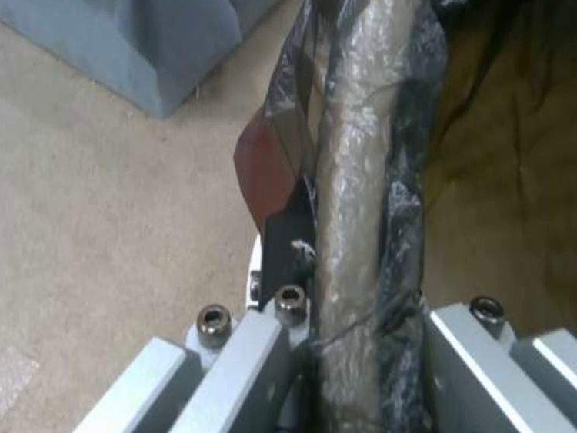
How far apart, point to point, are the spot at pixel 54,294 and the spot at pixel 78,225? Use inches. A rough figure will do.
3 in
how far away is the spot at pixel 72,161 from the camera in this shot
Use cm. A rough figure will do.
57 cm
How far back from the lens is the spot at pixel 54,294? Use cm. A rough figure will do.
46 cm
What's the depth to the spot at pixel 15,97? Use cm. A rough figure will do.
62 cm
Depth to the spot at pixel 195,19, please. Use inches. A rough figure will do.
20 in
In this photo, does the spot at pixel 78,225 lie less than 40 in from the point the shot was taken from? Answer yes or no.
Yes
